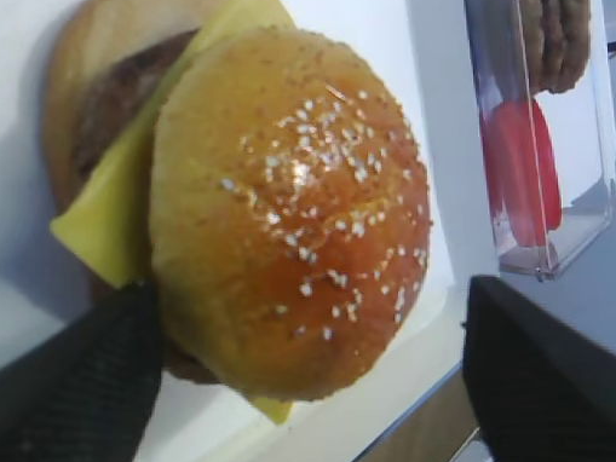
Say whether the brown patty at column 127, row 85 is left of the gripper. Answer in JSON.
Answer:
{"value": true}
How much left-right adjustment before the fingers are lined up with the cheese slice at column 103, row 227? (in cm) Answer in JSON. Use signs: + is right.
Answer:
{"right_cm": -4.2}
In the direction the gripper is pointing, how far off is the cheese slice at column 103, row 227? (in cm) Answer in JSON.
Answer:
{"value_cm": 0.7}
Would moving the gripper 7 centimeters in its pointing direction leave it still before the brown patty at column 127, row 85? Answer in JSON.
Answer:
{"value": false}
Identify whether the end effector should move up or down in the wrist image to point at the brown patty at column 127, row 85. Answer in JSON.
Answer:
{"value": "up"}
